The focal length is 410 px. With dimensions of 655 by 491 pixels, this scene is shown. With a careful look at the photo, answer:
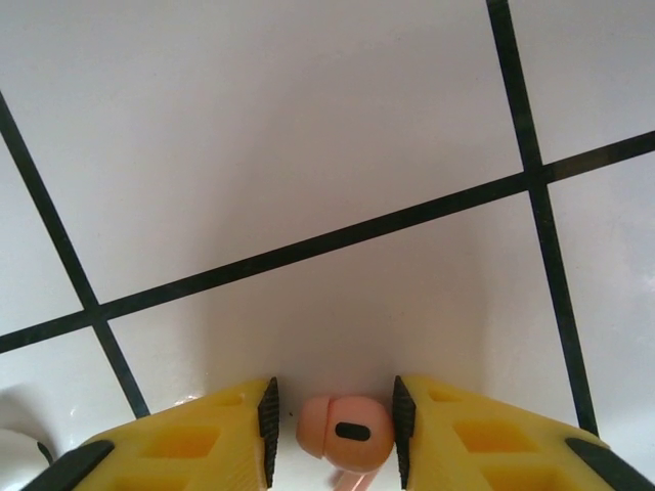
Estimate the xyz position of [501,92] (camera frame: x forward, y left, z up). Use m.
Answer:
(0.078, -0.034, 0.031)

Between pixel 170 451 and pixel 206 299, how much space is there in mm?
31

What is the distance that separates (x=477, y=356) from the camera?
9.0cm

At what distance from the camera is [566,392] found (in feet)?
0.302

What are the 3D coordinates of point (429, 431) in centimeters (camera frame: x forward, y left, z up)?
(6.6, -1.7, -3.0)

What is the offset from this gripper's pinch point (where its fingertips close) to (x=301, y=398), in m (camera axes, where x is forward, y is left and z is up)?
(0.001, 0.008, 0.000)

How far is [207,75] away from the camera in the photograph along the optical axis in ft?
0.260

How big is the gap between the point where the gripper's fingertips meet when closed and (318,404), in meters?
0.004

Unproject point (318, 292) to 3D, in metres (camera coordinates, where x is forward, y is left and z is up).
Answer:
(0.088, 0.002, -0.009)

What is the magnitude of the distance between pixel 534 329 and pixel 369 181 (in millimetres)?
49

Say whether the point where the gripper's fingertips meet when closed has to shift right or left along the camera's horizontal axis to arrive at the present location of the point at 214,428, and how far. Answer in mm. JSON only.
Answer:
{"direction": "left", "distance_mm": 22}

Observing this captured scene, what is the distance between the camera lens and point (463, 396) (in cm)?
7.7

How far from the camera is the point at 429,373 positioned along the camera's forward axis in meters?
0.092

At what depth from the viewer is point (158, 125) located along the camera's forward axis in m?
0.082

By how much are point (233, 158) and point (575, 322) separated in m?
0.082

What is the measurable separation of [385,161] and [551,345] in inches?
2.18

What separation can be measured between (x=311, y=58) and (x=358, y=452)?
8.1 cm

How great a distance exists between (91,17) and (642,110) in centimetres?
10.9

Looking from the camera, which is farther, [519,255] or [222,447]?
[519,255]

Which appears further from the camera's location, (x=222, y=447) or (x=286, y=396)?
(x=286, y=396)

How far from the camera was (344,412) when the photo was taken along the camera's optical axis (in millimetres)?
89

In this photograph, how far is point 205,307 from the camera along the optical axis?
9.0cm

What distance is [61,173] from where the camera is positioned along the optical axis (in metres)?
0.084
